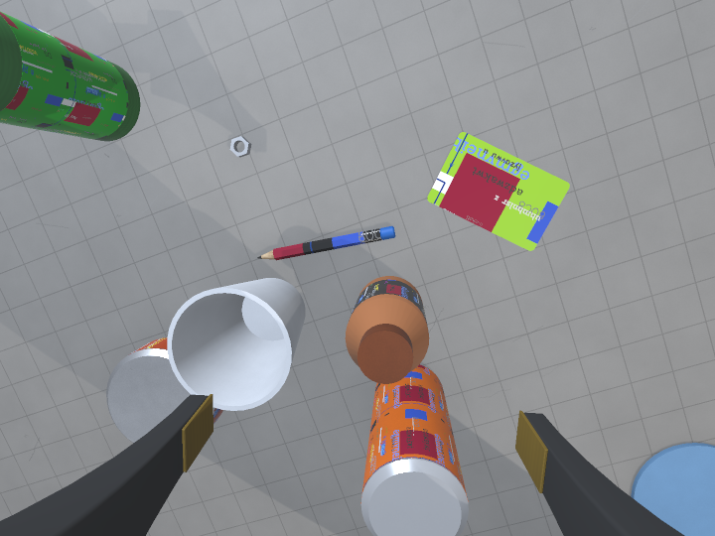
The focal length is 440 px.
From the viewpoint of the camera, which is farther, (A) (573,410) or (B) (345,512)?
(B) (345,512)

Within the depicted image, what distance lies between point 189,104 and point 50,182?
130mm

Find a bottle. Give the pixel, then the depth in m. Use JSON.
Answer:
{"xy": [387, 330], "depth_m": 0.235}

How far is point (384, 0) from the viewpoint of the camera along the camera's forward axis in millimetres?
302

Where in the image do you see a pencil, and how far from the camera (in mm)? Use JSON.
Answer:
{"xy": [330, 243], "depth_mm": 325}

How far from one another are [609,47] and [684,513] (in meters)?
0.348

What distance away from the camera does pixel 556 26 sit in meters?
0.295

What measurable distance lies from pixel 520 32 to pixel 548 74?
34 millimetres

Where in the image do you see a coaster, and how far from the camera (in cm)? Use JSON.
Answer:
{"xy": [680, 487], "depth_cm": 33.5}

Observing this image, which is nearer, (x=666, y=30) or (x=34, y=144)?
(x=666, y=30)

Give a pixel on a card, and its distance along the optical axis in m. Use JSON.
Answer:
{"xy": [498, 192], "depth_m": 0.315}

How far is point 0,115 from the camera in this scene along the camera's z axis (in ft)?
0.773

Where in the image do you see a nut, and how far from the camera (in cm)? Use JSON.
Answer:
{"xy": [236, 142], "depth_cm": 32.4}

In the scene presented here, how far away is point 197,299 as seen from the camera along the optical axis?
0.254 meters

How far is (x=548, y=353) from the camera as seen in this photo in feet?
1.087

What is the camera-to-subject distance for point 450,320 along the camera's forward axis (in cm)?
33.4

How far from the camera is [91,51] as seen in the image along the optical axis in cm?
32.7

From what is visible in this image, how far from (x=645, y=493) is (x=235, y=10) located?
47.0 centimetres

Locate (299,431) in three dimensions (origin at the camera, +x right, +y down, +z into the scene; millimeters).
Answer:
(-48, 134, 361)

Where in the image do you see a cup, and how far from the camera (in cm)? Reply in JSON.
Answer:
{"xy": [236, 341], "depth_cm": 32.5}

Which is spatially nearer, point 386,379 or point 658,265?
point 386,379

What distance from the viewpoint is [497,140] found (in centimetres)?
31.0

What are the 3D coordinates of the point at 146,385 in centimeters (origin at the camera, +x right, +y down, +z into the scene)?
(-15.7, 8.8, 32.9)
